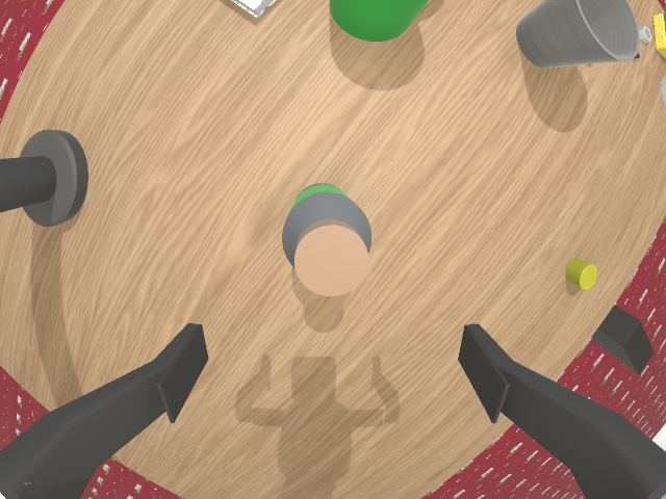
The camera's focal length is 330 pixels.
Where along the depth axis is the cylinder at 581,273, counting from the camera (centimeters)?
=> 26.6 centimetres or so.
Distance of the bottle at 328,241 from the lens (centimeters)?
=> The depth is 13.0 centimetres.
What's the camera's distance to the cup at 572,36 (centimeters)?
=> 15.9 centimetres or so.
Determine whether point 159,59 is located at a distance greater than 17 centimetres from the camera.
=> Yes.
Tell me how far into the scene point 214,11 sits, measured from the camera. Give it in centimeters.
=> It's roughly 21.0 centimetres from the lens.
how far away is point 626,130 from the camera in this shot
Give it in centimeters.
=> It's roughly 25.4 centimetres from the lens.
